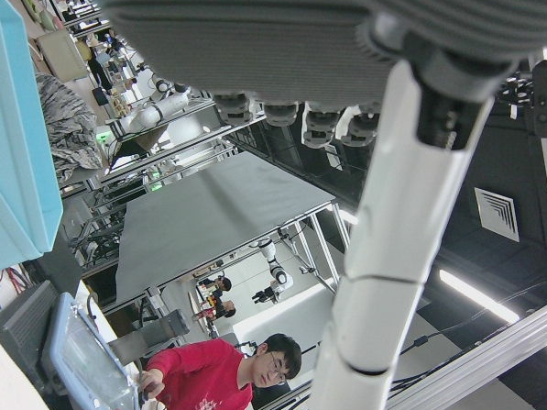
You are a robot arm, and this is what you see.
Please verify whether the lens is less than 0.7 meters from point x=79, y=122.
nope
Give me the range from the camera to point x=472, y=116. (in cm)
around 7.3 centimeters
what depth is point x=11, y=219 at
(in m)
around 0.518 meters
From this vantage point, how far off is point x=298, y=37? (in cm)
around 7.4 centimeters
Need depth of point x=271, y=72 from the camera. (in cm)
around 8.4 centimeters
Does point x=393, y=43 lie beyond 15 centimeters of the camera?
nope
